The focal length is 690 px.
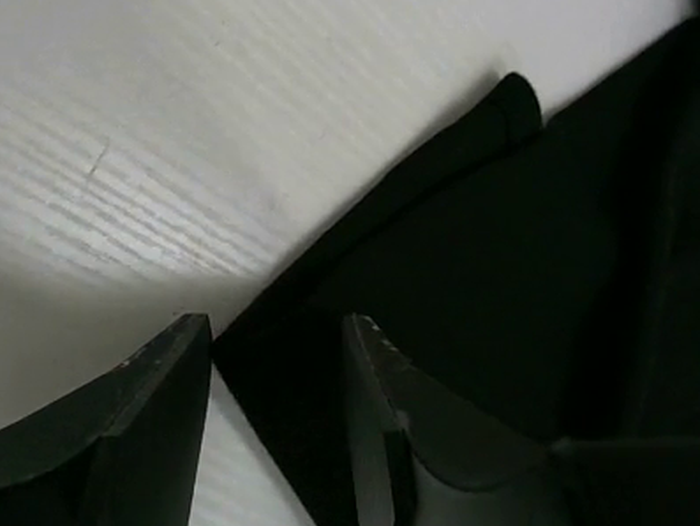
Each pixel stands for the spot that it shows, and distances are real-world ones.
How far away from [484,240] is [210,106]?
9.7 centimetres

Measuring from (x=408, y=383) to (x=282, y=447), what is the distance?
0.08 m

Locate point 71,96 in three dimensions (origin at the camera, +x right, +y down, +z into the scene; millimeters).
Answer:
(-54, -33, 130)

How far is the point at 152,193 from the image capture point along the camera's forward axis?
143mm

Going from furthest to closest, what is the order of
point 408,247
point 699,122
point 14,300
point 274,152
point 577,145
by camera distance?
point 699,122 → point 577,145 → point 408,247 → point 274,152 → point 14,300

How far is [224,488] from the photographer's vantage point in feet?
0.54

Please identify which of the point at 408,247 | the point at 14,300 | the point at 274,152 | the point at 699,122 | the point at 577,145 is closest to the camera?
the point at 14,300

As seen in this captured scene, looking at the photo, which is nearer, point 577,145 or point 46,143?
point 46,143

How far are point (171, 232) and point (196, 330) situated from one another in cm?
2.7

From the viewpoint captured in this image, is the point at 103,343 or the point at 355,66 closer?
the point at 103,343

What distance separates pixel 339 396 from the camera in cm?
18.3

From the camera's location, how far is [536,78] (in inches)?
8.66

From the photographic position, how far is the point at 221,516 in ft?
0.54

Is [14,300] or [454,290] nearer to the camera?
[14,300]

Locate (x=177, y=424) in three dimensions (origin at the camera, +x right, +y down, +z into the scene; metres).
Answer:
(-0.028, 0.026, 0.110)

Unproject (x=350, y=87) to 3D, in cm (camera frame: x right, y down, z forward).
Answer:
(0.0, -4.4, 17.3)

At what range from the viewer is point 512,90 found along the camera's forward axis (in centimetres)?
20.9

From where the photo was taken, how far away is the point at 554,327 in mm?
235

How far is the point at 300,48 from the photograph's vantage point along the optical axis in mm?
162

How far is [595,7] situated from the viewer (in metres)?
0.23

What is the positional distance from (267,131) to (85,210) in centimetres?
4.7

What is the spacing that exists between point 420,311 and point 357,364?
0.08 meters

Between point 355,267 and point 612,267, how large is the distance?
0.370 feet
